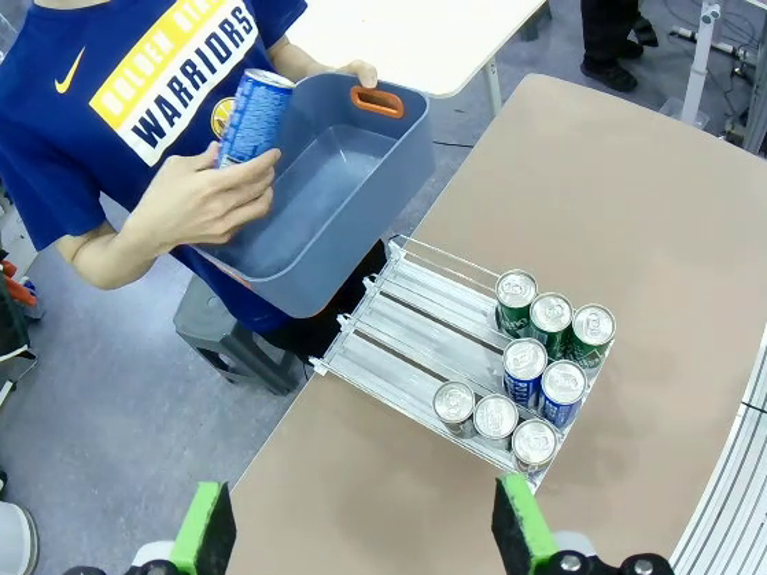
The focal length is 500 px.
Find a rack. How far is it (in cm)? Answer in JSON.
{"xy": [421, 330], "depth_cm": 74.7}
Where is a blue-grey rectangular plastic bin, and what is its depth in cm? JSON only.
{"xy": [357, 158], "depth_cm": 62.8}
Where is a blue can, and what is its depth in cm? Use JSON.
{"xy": [564, 383], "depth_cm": 51.9}
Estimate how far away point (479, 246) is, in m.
0.775
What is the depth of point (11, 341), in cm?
199.1
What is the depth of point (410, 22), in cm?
109.6
